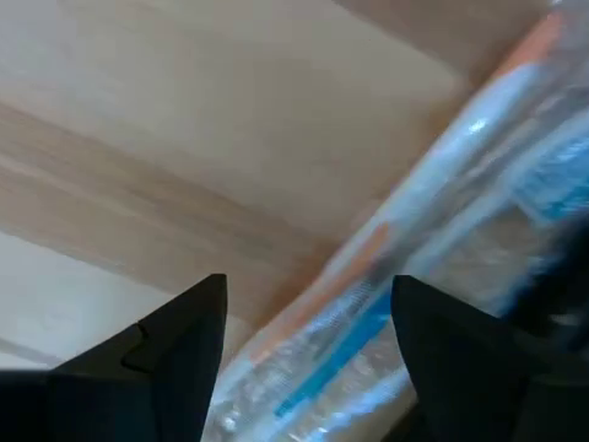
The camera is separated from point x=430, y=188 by 104 millimeters.
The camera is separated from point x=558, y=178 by 100 millimeters.
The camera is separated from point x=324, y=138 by 101 millimeters.
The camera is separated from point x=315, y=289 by 115 millimeters.
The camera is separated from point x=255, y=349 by 123 millimeters.
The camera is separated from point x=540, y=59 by 95 millimeters.
